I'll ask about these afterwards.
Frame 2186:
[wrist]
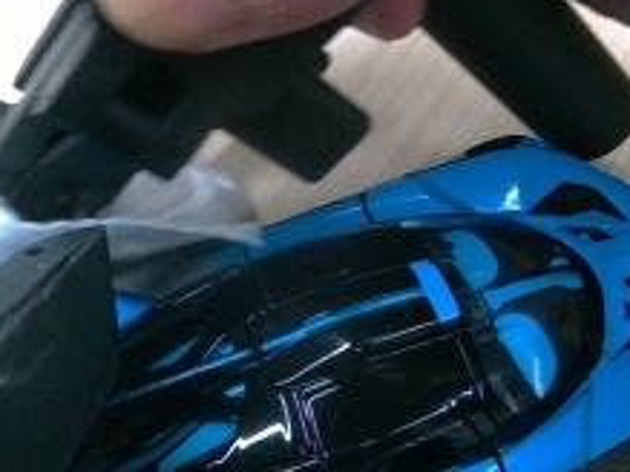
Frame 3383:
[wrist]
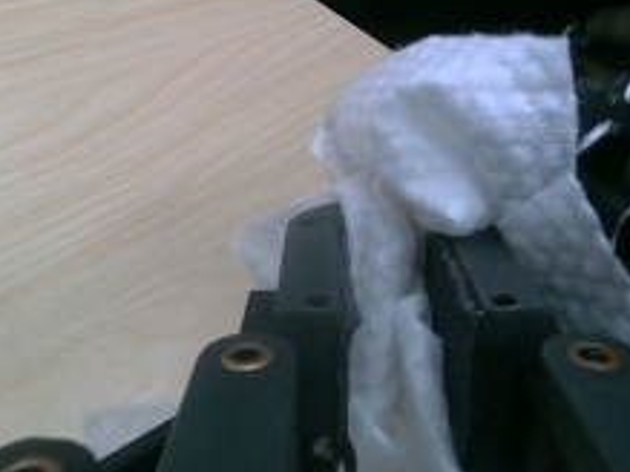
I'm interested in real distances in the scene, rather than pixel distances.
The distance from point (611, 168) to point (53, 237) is 205 millimetres.
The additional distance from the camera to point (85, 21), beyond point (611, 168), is 244 millimetres.
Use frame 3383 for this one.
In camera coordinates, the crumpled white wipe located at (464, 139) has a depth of 95 millimetres.
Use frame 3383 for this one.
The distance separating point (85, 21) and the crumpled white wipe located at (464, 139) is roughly 314 millimetres.
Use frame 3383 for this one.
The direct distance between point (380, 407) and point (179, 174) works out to 218 millimetres.
